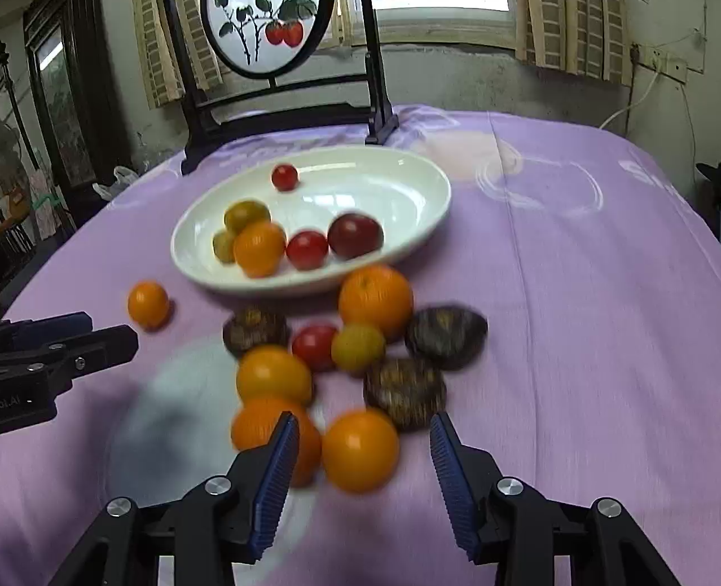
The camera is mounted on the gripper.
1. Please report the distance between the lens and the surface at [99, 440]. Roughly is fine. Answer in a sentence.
The camera sees the surface at [99, 440] at a depth of 17 cm.
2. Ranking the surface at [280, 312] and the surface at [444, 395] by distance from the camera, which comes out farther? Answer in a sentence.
From the camera's viewpoint, the farther of the surface at [280, 312] and the surface at [444, 395] is the surface at [280, 312].
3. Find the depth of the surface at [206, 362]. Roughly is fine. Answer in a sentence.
The surface at [206, 362] lies at roughly 22 cm from the camera.
